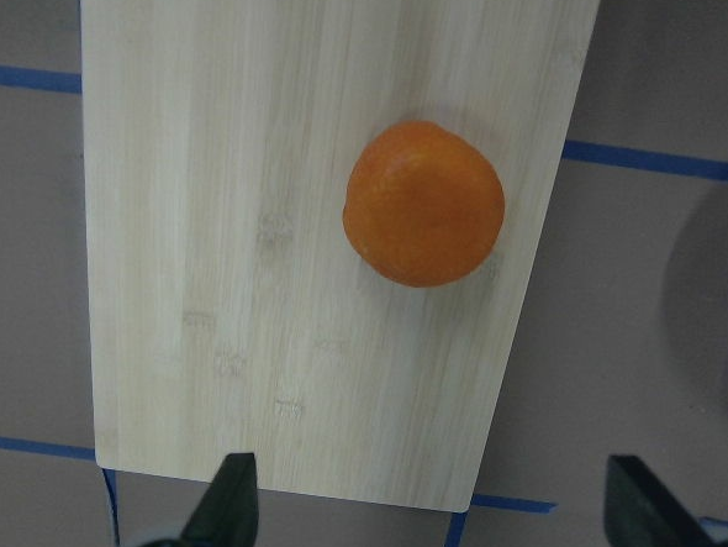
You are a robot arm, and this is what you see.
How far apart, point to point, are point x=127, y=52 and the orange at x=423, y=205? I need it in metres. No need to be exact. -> 0.16 m
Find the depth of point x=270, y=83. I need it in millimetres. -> 281 mm
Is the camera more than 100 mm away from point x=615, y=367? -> yep
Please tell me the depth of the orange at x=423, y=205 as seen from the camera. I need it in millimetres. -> 236 mm
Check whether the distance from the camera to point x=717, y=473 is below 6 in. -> nope
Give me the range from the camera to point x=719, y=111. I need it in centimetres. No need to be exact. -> 29 cm
